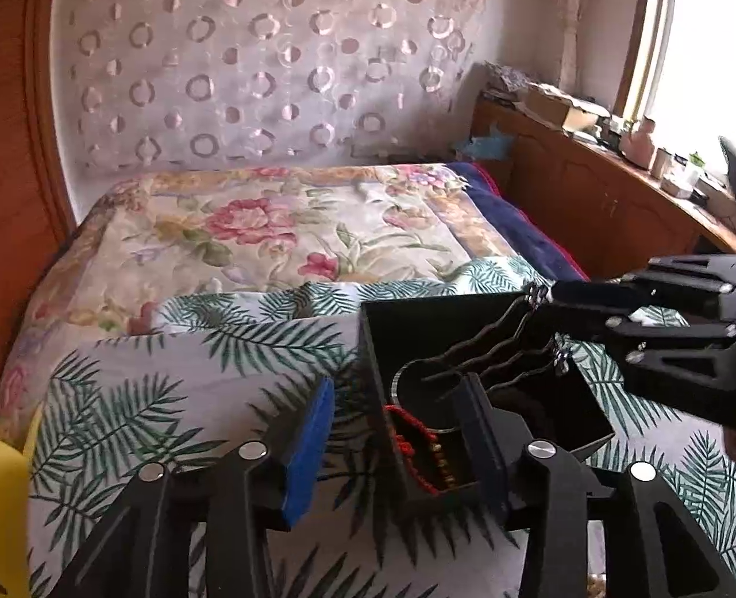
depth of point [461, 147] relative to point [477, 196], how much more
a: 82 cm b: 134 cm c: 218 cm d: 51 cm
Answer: d
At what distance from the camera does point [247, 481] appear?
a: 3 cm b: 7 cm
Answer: b
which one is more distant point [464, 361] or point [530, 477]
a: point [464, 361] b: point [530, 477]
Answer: a
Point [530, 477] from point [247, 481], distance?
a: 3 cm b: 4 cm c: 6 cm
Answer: c
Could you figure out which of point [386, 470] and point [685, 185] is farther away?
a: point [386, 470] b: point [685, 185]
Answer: b
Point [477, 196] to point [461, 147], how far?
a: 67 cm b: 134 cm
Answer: a
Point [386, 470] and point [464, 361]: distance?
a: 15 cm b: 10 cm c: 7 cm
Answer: b
